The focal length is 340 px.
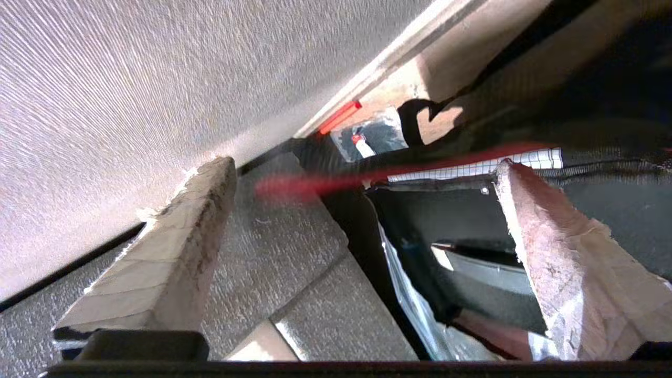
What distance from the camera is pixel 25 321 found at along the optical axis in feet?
1.461

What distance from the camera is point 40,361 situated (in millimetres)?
438
